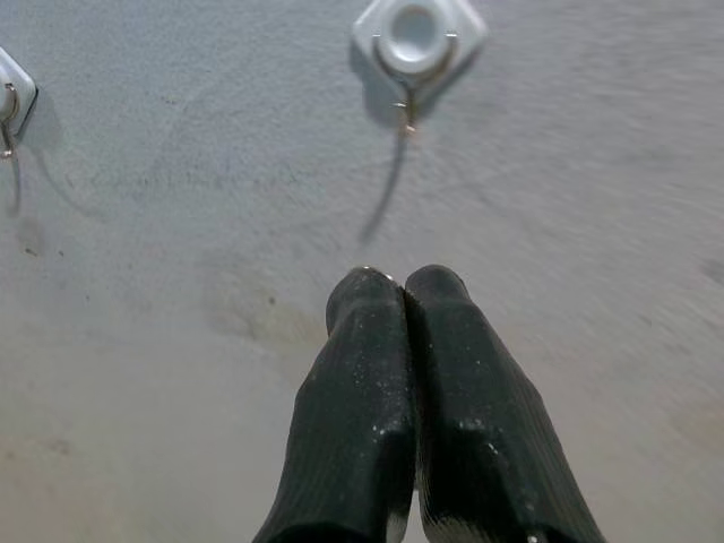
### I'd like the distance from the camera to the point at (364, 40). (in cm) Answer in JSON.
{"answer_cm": 20.3}

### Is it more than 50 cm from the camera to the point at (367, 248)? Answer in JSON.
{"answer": false}

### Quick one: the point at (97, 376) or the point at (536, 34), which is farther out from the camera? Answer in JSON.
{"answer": "point at (97, 376)"}

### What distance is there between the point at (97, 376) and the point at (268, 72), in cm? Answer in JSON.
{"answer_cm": 26.8}

